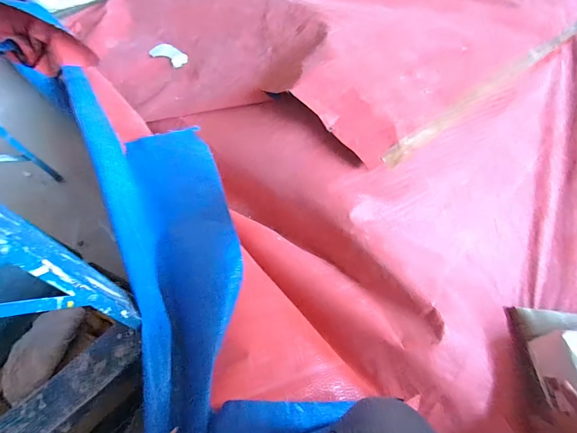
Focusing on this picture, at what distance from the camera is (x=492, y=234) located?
0.887m

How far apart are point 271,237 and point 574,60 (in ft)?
4.887

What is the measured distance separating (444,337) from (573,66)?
4.342 ft

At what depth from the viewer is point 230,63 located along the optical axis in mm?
1132

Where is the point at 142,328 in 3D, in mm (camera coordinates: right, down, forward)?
(-225, 172, 475)

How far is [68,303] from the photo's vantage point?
1.218ft

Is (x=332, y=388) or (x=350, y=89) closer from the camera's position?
(x=332, y=388)

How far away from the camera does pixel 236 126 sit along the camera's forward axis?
94.5 cm

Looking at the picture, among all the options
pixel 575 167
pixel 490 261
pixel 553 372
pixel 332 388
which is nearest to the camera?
pixel 332 388

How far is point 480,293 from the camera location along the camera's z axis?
0.809 meters

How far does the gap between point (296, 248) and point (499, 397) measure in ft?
1.806

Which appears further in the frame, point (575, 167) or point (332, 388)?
point (575, 167)

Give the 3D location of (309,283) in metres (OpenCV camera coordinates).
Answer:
(0.049, 0.155, 0.732)

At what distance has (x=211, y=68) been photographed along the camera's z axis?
44.84 inches

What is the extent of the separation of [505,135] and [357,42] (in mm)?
551

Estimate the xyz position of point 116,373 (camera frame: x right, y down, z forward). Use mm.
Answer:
(-282, 256, 503)

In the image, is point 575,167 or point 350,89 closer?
point 350,89

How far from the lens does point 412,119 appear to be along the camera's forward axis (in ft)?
2.875

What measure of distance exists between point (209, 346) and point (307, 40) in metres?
0.938

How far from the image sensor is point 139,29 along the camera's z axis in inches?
50.40

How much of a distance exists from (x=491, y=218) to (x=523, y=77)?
1.992 feet

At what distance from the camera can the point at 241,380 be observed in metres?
0.525

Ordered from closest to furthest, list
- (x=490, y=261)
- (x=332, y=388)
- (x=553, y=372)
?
(x=332, y=388)
(x=553, y=372)
(x=490, y=261)
